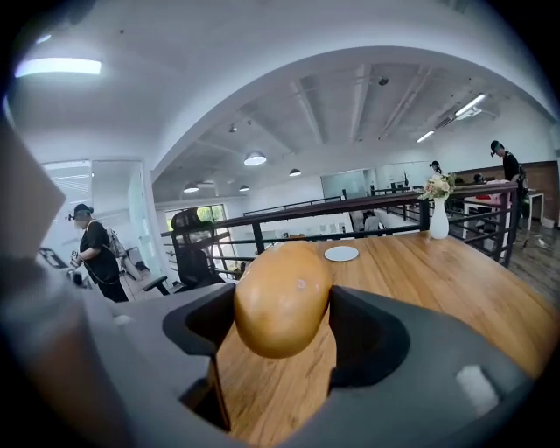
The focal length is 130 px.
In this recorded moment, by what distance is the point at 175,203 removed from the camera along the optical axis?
4391mm

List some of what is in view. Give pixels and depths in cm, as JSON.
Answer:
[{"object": "food", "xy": [282, 299], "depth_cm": 7.2}]

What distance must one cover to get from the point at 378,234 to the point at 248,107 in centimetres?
375.0

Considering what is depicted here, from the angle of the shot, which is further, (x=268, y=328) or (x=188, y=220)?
(x=188, y=220)

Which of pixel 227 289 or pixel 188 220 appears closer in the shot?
pixel 227 289

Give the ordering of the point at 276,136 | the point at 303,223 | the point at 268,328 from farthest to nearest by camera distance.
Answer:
the point at 303,223
the point at 276,136
the point at 268,328

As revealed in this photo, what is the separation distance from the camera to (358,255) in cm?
53.0

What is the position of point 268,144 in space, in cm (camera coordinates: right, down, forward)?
(-51.1, -304.0, 474.2)

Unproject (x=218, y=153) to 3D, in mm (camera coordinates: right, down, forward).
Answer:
(-2380, -2592, 4387)

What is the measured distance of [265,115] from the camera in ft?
10.23

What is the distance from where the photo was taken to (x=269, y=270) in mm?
85

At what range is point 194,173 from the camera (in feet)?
15.96

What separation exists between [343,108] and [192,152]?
5.11 m

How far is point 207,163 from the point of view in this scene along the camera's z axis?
15.762 ft

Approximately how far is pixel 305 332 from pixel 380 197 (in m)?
0.91

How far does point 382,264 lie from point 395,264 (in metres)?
0.05

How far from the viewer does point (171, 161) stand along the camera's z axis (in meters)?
1.71

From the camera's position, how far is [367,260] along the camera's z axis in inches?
18.39
